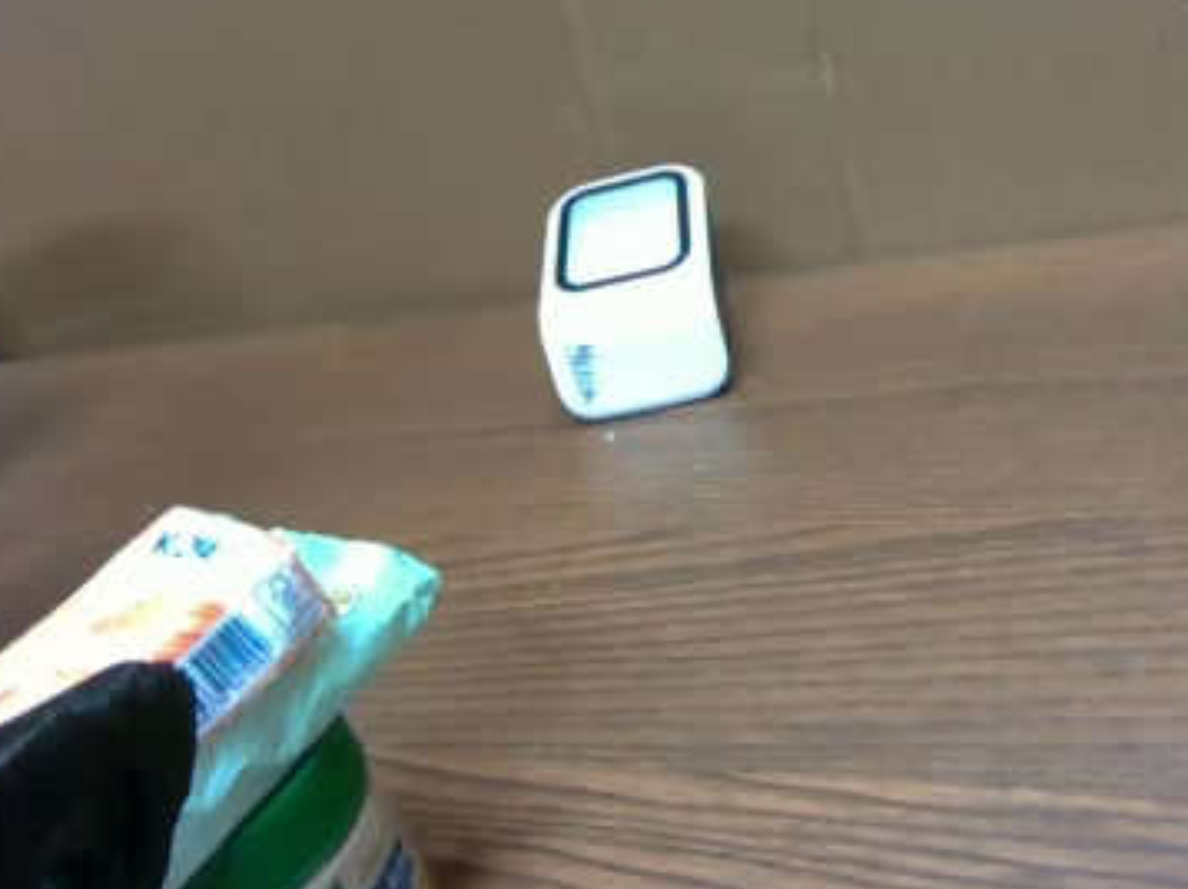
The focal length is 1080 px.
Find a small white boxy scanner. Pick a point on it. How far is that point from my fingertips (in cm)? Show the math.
Where the fingertips would meet: at (708, 722), depth ≈ 9.5 cm
Small white boxy scanner: at (628, 313), depth ≈ 53.1 cm
Ahead = object depth - fingertip depth = 53.1 - 9.5 = 43.6 cm
Right of the fingertips ≈ -4.0 cm
Down from the fingertips ≈ -4.2 cm
Total distance = √(ahead² + right² + down²) = √(43.6² + (-4.0)² + (-4.2)²) = 44.0 cm
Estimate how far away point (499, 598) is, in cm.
43.9
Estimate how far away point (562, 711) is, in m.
0.37
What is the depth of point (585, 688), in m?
0.38
